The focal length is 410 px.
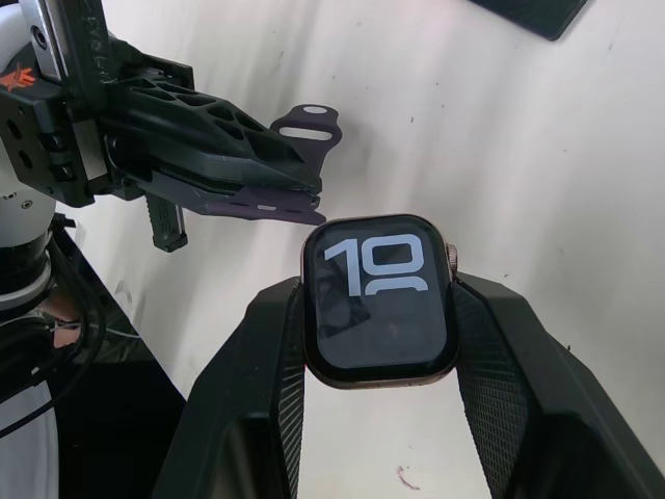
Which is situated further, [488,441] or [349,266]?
[349,266]

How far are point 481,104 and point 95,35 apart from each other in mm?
122

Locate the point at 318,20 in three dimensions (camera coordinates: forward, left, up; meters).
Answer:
(0.209, 0.009, 0.114)

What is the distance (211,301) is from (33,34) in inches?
6.71

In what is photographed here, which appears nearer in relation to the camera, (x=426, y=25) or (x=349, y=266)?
(x=349, y=266)

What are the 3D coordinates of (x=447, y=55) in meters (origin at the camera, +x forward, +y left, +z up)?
(0.155, -0.043, 0.072)

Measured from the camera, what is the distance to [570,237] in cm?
12.0

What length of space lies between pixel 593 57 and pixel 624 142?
0.094ft

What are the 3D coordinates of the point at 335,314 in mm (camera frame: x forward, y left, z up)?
(91, 0, -16)

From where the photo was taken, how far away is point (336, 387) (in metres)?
0.088

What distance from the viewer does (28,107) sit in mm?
110

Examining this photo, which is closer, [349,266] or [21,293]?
[349,266]

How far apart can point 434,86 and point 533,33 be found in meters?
0.037

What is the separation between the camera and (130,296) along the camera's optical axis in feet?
1.131

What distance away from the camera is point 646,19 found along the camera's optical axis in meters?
0.113

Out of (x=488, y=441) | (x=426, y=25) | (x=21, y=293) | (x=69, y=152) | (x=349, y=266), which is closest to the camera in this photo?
(x=488, y=441)

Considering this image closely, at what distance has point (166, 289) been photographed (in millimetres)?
298

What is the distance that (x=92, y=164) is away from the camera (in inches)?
5.04

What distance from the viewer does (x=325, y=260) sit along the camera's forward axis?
97mm

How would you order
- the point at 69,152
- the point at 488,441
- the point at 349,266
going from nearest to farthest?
the point at 488,441, the point at 349,266, the point at 69,152

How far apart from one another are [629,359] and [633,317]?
1.1 centimetres

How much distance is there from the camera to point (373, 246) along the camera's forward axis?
0.098m
